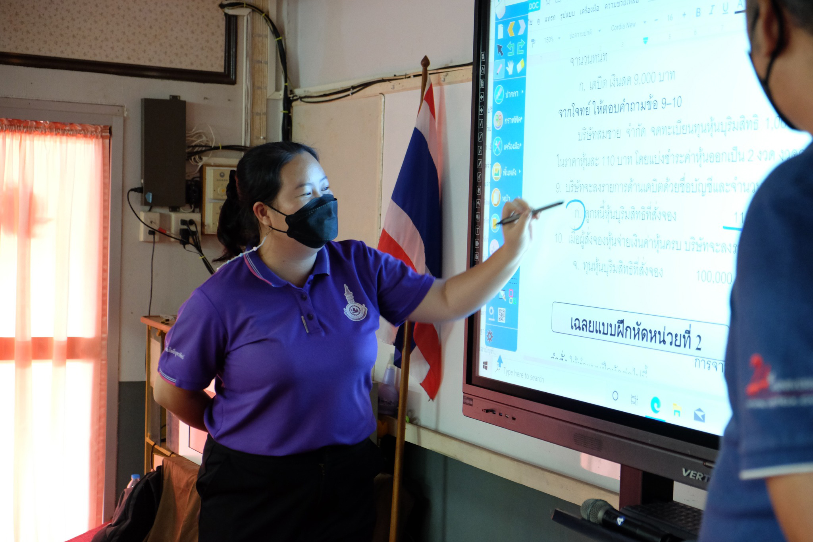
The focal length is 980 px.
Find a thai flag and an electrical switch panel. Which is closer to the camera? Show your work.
Thai flag: at (417, 236), depth: about 258.1 cm
Electrical switch panel: at (214, 193), depth: about 337.2 cm
Comparison: 258.1 < 337.2
Answer: thai flag
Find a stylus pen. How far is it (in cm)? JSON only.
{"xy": [532, 212], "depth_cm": 196.8}
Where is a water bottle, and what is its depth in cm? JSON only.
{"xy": [388, 394], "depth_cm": 276.7}
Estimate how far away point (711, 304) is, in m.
1.73
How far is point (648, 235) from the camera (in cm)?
181.2
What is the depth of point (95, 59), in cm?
326.6
